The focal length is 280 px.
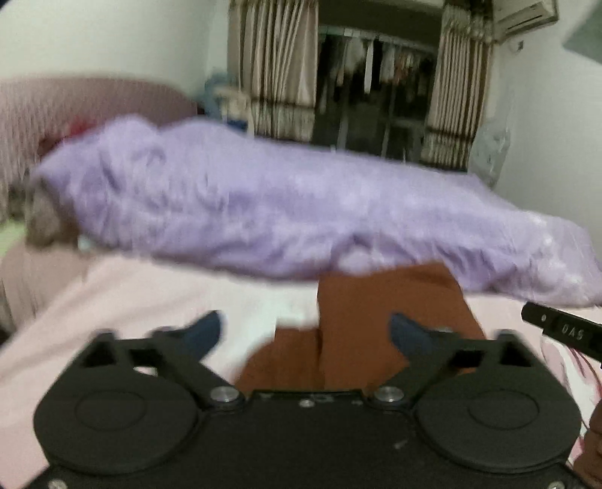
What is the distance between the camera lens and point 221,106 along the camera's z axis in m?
2.120

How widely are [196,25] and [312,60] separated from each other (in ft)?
3.617

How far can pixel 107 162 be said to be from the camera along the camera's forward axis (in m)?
0.600

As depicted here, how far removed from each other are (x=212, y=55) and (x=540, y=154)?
9.696 feet

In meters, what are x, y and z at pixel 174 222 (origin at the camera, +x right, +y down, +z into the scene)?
(-0.278, -0.045, 0.539)

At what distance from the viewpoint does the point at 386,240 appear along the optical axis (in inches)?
22.01

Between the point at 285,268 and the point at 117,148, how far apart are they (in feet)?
2.061

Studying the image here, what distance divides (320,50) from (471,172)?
197.1 centimetres

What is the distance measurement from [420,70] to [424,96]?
351 mm

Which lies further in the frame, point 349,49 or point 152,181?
point 349,49

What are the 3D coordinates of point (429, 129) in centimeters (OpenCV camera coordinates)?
(108.9, -103.4, 221.4)

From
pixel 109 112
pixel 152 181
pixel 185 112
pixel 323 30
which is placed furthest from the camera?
pixel 323 30

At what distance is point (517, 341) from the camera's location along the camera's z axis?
72 mm

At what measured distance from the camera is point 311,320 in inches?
16.51

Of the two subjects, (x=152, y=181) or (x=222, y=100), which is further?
(x=222, y=100)

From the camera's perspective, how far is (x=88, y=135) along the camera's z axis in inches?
26.00

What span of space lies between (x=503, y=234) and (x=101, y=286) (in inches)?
37.65

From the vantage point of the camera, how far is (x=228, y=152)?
1280 millimetres

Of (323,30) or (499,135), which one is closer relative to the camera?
(499,135)

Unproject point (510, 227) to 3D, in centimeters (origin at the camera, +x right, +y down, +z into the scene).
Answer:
(59.8, -4.9, 67.7)

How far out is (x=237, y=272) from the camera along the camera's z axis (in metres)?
0.504

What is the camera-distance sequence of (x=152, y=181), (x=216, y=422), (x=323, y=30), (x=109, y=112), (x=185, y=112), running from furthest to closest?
1. (x=323, y=30)
2. (x=185, y=112)
3. (x=109, y=112)
4. (x=152, y=181)
5. (x=216, y=422)

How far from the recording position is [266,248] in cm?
51.7
